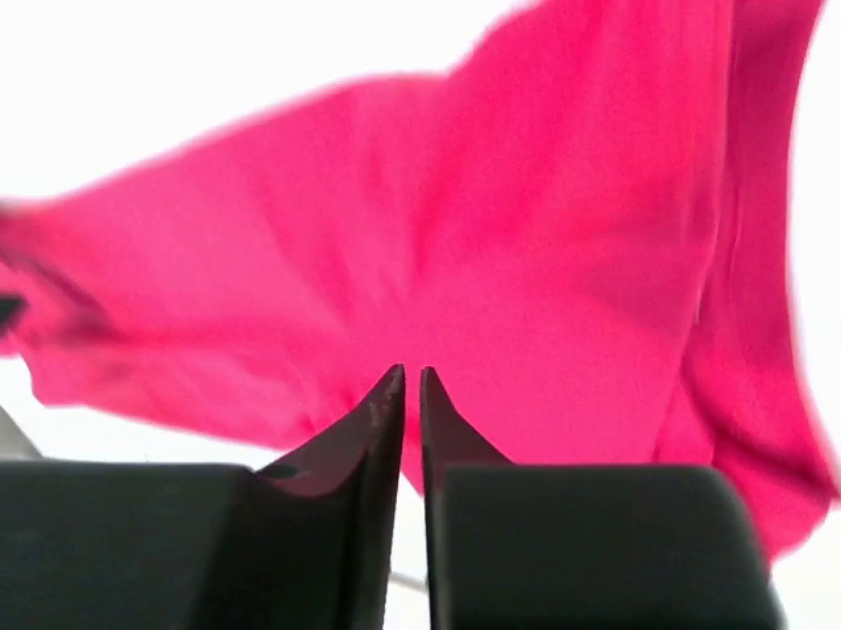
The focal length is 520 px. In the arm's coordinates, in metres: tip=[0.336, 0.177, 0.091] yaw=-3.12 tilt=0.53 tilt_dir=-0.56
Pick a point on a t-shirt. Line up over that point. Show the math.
T-shirt: at (552, 236)
Where the gripper would land: (502, 266)
Offset right in the image ≈ 0.018 m
Offset up in the image ≈ 0.017 m
Image right, in the arm's axes = (cos(yaw), sin(yaw)) = (cos(-3.12), sin(-3.12)) = (-1.000, -0.022)
Image up, in the arm's axes = (-sin(yaw), cos(yaw)) = (0.022, -1.000)
Move = offset right · image right + offset up · image up = 0.018 · (-1.000, -0.022) + 0.017 · (0.022, -1.000) = (-0.018, -0.017) m
Goal = tip + move = (0.336, 0.177) + (-0.018, -0.017) = (0.318, 0.160) m
Distance to move = √((-0.018)² + (-0.017)²) = 0.025 m
Lined up to begin with (within 0.02 m)? 0.025 ≥ 0.02, so no
